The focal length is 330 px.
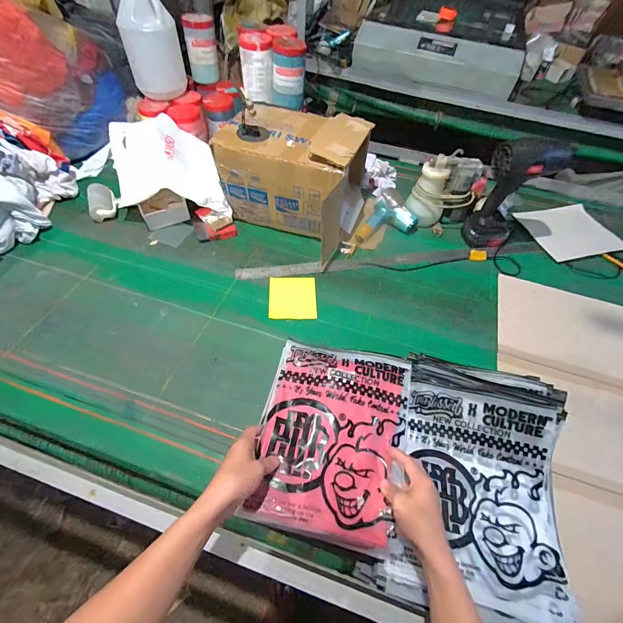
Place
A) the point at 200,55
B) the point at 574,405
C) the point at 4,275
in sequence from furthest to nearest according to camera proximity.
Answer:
the point at 200,55 → the point at 4,275 → the point at 574,405

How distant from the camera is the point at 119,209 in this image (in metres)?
0.973

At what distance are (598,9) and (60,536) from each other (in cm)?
334.4

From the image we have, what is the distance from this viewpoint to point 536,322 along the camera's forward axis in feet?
2.645

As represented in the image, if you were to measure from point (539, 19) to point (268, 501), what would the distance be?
2796 mm

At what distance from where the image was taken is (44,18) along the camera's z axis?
0.917 metres

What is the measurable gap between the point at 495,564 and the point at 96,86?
1.565 m

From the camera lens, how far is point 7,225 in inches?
33.17

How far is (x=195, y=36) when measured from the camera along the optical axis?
1072 mm

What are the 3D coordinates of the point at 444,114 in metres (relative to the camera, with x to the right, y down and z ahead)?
(0.682, -1.007, 1.698)

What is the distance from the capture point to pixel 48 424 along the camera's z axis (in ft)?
2.232

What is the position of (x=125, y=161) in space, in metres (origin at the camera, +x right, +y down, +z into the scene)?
(-0.507, -0.408, 0.903)

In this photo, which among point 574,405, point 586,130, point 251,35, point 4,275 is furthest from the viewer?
point 586,130

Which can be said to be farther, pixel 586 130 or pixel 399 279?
pixel 586 130

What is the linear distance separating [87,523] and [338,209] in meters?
1.464

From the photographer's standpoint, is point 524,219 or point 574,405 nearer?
point 574,405

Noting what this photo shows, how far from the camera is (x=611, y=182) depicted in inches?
58.96

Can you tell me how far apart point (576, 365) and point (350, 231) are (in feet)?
2.108

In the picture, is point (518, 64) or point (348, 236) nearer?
point (348, 236)

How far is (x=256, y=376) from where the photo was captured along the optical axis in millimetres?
684

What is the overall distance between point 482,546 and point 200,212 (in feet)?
3.203

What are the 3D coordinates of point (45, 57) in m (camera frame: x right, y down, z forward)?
(-0.716, -0.684, 0.890)

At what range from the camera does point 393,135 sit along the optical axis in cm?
182.1
